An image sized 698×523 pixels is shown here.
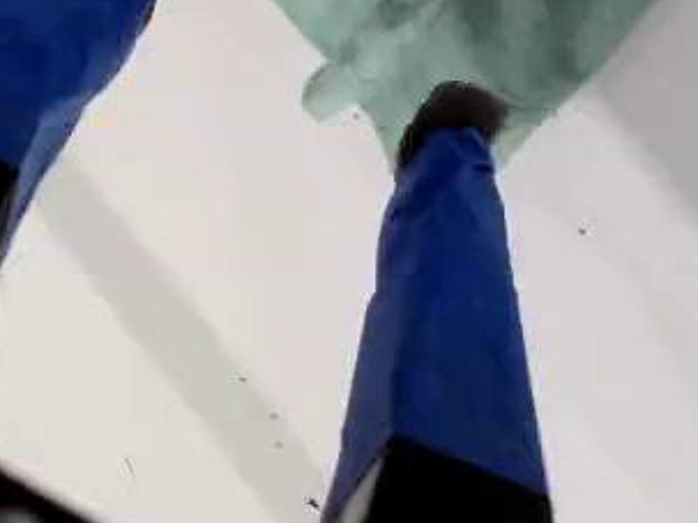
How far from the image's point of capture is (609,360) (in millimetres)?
236

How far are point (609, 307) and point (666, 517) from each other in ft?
0.165

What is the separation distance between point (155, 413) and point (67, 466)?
6.0cm

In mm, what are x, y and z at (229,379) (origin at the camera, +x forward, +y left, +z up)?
(339, 35, -35)

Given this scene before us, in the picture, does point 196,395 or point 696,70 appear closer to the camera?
point 696,70

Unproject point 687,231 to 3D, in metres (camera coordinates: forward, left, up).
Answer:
(0.213, -0.065, 0.006)

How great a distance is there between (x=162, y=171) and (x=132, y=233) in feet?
0.097

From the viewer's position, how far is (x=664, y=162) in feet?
0.688

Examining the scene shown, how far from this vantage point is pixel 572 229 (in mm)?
228

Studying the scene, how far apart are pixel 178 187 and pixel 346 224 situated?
0.196 feet

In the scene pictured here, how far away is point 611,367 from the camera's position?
237 mm

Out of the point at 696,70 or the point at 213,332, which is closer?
the point at 696,70

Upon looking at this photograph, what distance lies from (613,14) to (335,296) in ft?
0.398

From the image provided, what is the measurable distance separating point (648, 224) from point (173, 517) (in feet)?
0.717

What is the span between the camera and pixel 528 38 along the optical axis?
213 millimetres

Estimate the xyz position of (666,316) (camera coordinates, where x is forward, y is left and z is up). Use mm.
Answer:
(224, -63, -11)

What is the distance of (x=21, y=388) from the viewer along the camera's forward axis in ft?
1.357

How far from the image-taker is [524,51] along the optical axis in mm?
214

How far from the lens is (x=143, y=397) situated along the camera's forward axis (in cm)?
36.9

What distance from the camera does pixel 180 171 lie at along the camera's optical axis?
31.4 centimetres
